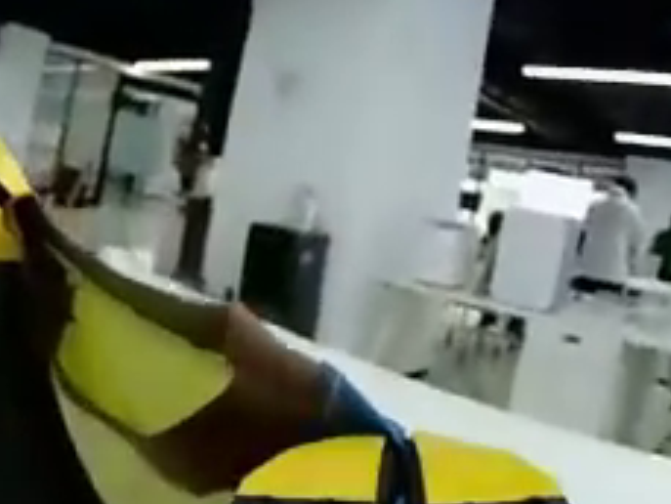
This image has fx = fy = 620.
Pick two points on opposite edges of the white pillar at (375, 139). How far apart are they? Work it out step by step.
Real size ~ 140.0 cm
Edges: (232, 108), (464, 159)
Size in pixels = sqrt((464 - 232)**2 + (159 - 108)**2) = 238 px
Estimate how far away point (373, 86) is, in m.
3.08
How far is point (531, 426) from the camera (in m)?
1.03
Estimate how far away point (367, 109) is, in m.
3.07
